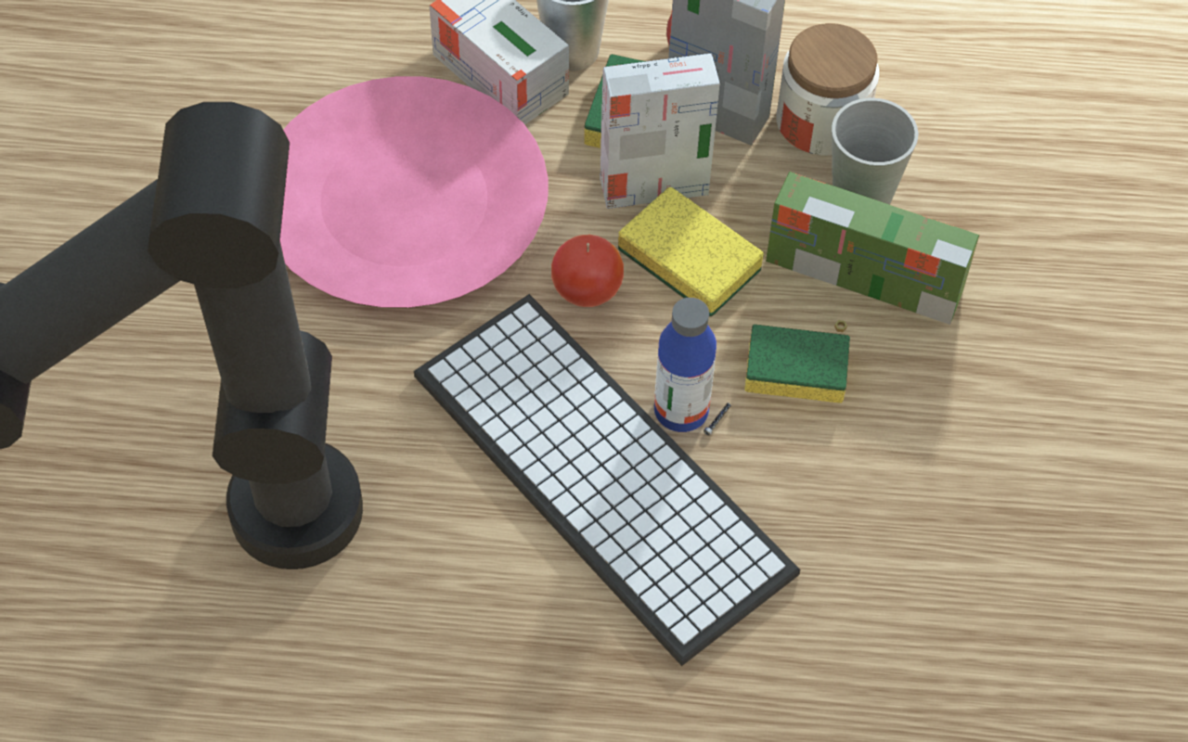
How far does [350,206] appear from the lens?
1.900m

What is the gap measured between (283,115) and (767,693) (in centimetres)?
73.7

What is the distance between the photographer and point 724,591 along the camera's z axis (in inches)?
66.12

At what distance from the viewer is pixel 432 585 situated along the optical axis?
1696mm

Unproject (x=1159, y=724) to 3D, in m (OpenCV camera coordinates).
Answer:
(0.452, 0.283, 1.639)

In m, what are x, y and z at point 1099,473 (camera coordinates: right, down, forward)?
(0.434, 0.088, 1.762)

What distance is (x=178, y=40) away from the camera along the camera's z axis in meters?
2.011

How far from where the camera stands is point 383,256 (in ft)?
6.134

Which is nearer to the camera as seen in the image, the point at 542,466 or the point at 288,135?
the point at 542,466

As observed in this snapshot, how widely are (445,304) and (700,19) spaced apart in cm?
34.4

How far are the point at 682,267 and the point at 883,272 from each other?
0.178 m

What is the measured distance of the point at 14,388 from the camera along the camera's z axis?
1.395 m

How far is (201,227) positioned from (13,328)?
165 millimetres

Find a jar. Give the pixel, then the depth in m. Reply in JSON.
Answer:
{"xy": [823, 83], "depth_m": 1.866}

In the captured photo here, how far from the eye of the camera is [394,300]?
5.988 ft

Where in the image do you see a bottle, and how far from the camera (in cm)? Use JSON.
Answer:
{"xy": [685, 367], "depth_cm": 169.1}

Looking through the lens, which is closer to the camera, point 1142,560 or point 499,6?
point 1142,560

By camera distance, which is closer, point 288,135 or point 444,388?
point 444,388

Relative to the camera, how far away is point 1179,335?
6.038 ft
